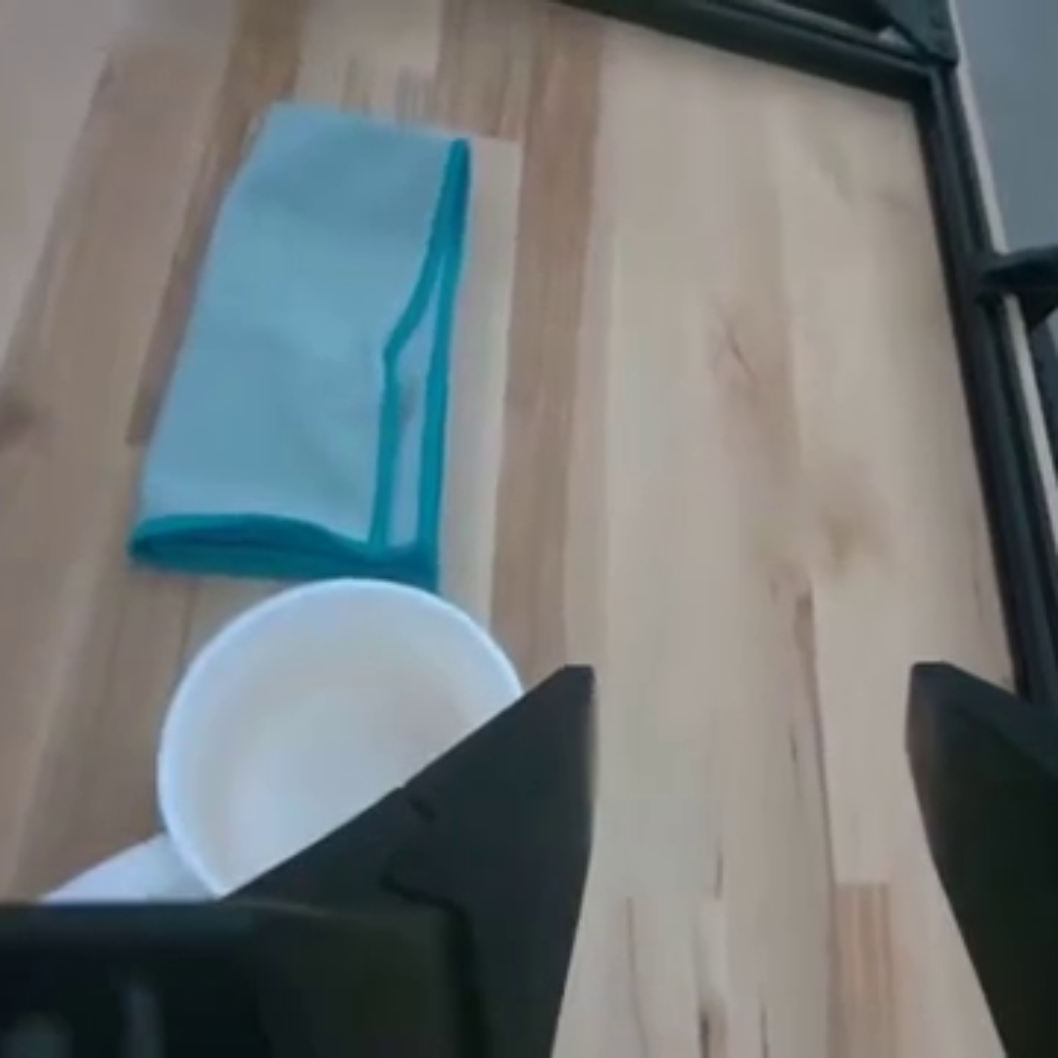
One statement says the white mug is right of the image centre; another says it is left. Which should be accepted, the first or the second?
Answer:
the second
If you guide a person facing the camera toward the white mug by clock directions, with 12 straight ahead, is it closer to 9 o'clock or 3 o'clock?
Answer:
3 o'clock
